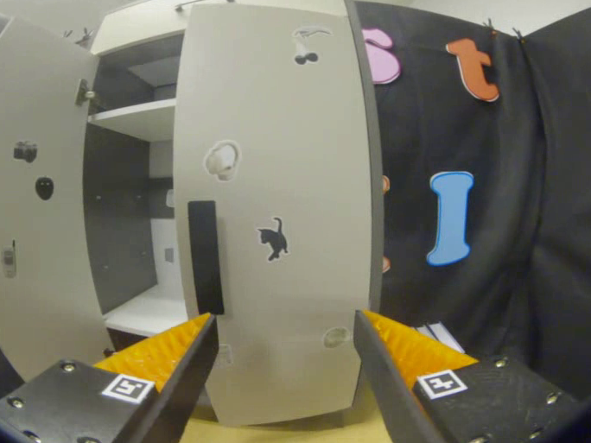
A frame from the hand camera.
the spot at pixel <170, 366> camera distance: 9 cm
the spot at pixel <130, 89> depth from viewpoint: 50 cm
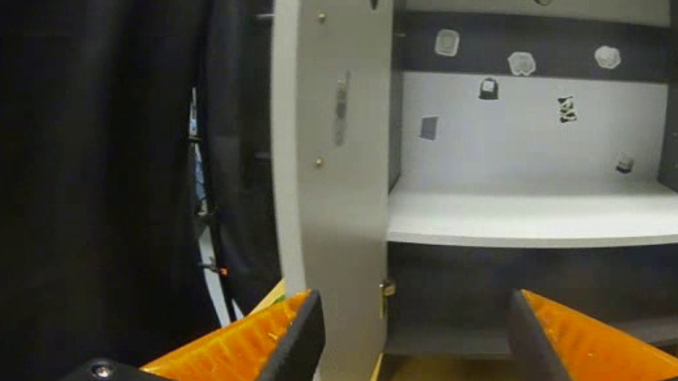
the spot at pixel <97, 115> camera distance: 55 cm
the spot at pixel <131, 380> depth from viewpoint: 8 cm
